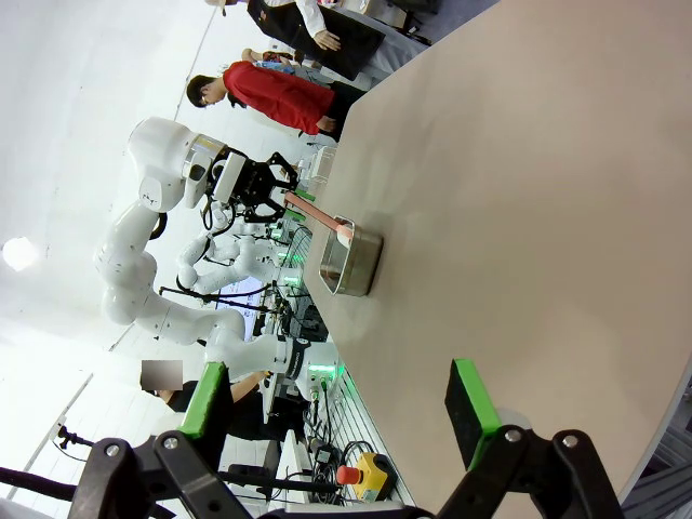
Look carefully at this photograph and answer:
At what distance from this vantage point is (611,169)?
23.4 centimetres

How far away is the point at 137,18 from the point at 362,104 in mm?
4145

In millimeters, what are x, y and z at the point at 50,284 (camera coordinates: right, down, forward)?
(-3708, 229, 3845)

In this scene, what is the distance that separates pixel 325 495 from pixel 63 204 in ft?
14.727

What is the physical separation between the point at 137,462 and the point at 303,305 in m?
2.188

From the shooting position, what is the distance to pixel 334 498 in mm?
861

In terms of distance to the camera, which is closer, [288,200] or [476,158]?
[476,158]

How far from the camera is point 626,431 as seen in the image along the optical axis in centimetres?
17.7

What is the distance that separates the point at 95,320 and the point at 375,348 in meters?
4.793

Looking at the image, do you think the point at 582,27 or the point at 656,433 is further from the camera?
the point at 582,27

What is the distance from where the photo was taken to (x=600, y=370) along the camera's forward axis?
21.1 centimetres

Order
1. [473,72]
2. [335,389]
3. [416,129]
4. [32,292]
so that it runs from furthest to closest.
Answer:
[32,292]
[335,389]
[416,129]
[473,72]

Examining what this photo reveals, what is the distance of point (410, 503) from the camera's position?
603mm

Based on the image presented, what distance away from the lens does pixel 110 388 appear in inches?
137.46

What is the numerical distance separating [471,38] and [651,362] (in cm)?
49.7

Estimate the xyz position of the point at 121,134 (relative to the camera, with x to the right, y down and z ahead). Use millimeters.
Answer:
(-2538, -1470, 3674)

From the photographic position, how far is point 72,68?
130.37 inches

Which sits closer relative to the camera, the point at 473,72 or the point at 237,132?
the point at 473,72

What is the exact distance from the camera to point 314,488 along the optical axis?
796 millimetres

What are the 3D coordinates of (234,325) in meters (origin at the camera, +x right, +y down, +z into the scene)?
(-0.335, 0.173, 1.095)

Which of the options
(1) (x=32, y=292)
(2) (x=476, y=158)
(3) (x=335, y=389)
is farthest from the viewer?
(1) (x=32, y=292)

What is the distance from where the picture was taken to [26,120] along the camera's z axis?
328.9 cm

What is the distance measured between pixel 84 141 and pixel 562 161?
15.650ft
